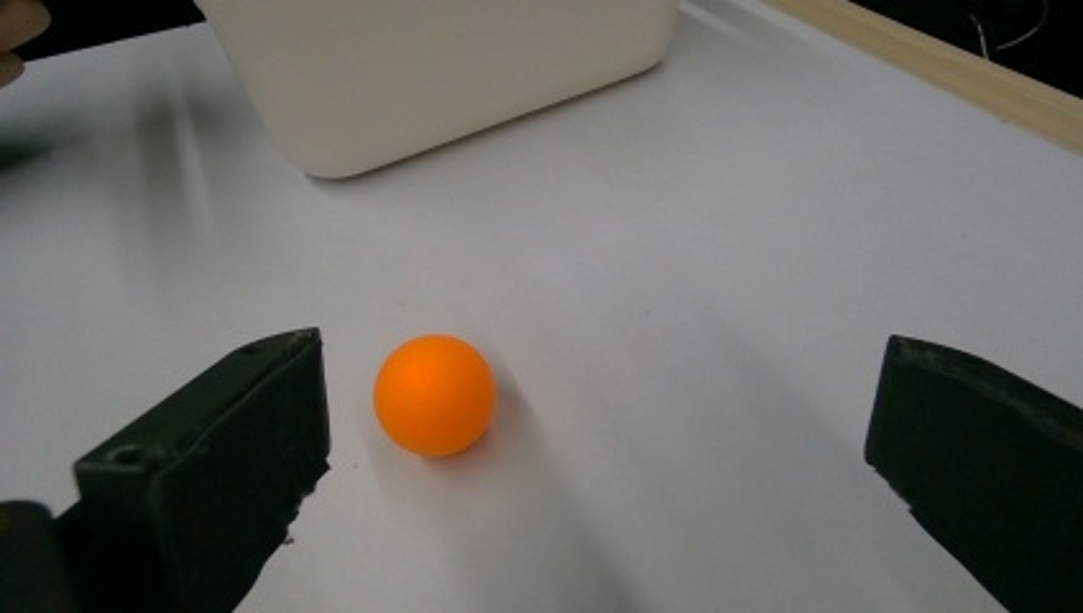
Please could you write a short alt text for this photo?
An orange ball sits on a white surface between two dark gripper jaws, with a pale container behind it.

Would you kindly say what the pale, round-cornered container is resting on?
The white surface

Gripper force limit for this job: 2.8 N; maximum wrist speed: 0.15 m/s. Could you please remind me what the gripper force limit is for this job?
2.8 N

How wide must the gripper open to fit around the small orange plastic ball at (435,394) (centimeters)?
4cm

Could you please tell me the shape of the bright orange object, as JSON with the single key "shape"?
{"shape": "sphere"}

